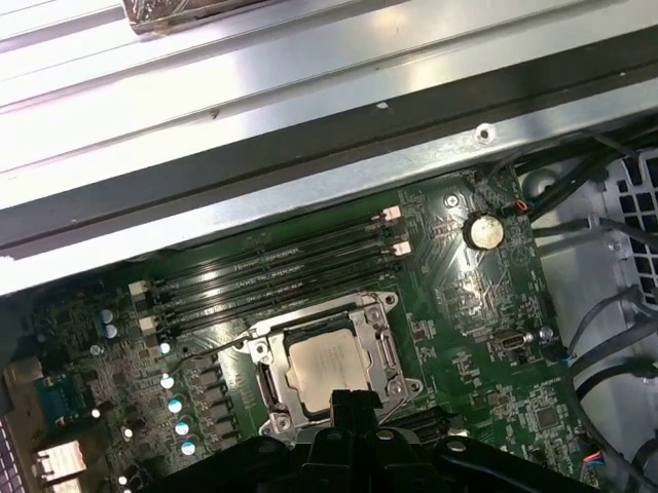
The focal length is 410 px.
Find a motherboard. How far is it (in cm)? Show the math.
Pixel: (405, 293)
Edge pixels: (36, 339), (555, 323)
Size in the image = sqrt((555 - 36)^2 + (339 - 323)^2) = 519 px
True size: about 31.4 cm
Distance = focal length * true size / size in the image = 410 * 31.4 / 519 = 24.8 cm
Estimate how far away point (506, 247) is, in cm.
25.3
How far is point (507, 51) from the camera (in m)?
0.273
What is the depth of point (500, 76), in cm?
9.6
